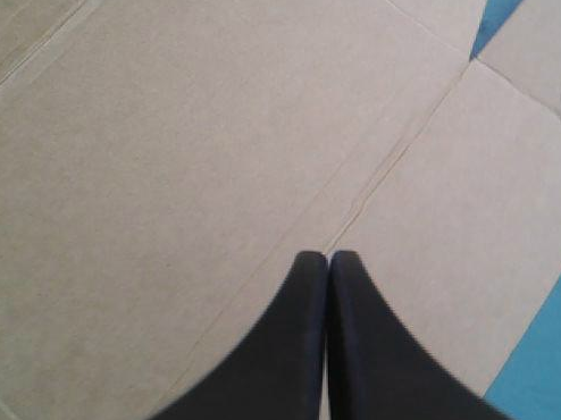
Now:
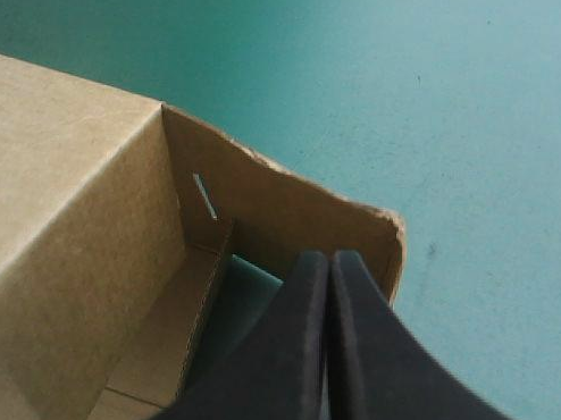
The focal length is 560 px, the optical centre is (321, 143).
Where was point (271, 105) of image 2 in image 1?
out of view
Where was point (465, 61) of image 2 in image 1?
out of view
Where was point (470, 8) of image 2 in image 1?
out of view
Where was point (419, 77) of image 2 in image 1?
out of view
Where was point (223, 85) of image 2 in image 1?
out of view
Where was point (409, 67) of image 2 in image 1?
out of view
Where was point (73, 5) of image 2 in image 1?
out of view
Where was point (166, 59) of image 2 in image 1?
out of view
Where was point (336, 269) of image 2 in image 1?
on the gripper
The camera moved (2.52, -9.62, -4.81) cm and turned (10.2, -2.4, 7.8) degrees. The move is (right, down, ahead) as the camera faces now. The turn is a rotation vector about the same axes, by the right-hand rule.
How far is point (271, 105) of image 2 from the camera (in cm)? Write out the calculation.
In image 1: out of view, so can't triangulate
Depth: about 44.1 cm
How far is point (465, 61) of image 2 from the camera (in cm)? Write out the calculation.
In image 1: out of view, so can't triangulate
Depth: about 46.5 cm
